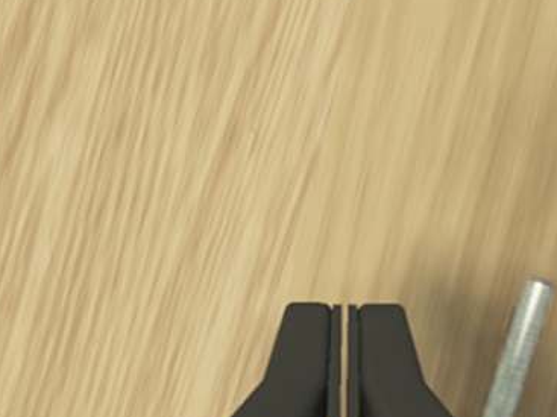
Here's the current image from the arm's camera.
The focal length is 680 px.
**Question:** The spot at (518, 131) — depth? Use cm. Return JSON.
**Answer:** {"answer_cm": 21.3}

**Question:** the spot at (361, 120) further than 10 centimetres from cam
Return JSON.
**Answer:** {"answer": true}

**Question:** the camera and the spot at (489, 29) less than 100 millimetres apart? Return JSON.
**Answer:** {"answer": false}

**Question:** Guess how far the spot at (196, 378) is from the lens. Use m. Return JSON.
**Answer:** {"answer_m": 0.237}

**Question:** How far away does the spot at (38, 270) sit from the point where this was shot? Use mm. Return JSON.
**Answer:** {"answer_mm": 245}

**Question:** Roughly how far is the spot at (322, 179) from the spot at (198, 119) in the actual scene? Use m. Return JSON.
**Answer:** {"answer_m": 0.047}

